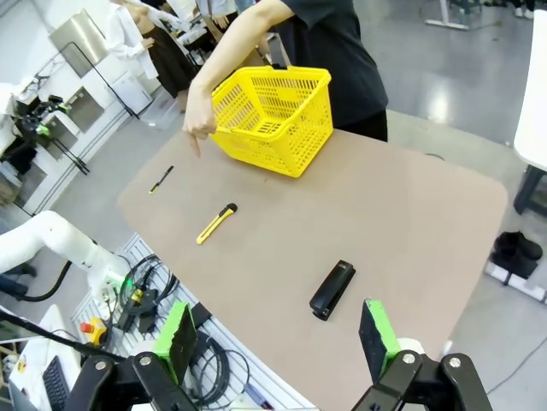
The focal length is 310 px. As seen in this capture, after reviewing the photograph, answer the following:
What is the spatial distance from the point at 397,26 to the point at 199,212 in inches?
129.23

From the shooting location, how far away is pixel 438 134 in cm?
186.9

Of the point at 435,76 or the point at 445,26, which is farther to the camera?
the point at 445,26

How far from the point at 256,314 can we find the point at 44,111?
33.24 inches

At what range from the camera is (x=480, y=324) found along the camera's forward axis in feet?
3.709

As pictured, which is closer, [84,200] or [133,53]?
[133,53]

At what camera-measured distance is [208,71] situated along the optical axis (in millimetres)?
650

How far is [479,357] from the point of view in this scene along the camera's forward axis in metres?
1.055

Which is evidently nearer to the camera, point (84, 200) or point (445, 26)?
point (445, 26)

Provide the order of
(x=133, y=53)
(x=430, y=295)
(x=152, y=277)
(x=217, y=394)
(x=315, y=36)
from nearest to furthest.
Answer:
1. (x=430, y=295)
2. (x=217, y=394)
3. (x=315, y=36)
4. (x=152, y=277)
5. (x=133, y=53)

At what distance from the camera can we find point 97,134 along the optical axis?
4012mm

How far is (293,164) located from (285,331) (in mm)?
390

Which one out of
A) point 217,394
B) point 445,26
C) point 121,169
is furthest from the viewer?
point 121,169

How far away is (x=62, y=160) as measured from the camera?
3762mm

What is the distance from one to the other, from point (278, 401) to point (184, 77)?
254.8 centimetres

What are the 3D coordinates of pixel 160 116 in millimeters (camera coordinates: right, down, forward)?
(-1377, -1193, 3473)

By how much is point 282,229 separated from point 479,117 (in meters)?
1.948

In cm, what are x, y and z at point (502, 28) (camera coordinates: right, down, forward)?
(246.4, -199.6, 219.4)

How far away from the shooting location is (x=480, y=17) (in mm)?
2424

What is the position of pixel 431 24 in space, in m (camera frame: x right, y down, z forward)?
(1.746, -2.106, 2.645)

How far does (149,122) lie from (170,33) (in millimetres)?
1347

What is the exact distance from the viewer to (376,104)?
93.2cm

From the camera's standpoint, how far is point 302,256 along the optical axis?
0.673m
